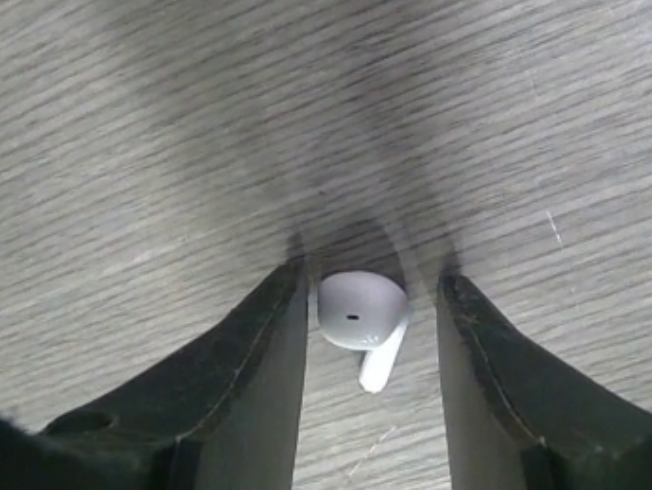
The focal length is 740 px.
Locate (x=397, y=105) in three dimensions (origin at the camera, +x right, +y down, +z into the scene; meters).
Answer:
(0.013, -0.025, 0.129)

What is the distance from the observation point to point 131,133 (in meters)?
0.137

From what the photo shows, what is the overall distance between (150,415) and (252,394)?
14 mm

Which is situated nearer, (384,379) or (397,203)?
(397,203)

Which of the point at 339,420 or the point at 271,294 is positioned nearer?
the point at 271,294

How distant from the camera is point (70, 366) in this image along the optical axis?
0.170 metres

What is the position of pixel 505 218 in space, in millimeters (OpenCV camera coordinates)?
(34, -5, 139)

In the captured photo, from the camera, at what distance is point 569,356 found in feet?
0.512

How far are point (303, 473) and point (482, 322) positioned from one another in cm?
9.0

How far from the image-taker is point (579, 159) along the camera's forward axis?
0.430 feet

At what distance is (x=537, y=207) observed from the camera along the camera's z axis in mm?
137

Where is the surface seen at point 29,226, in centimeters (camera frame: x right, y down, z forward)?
(-5.8, -0.4, 15.0)

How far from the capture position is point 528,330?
0.153m

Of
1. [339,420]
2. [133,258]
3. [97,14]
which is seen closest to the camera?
[97,14]

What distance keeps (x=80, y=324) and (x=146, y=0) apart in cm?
7.4

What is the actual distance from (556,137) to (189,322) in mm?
84

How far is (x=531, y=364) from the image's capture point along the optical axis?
0.307ft

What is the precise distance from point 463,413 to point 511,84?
5.8 cm

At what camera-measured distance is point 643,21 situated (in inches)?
4.57

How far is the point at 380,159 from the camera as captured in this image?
13.5 cm

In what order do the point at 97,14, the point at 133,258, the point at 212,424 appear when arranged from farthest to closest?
the point at 133,258
the point at 97,14
the point at 212,424

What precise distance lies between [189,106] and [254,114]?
11mm

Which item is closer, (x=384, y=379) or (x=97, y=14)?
(x=97, y=14)
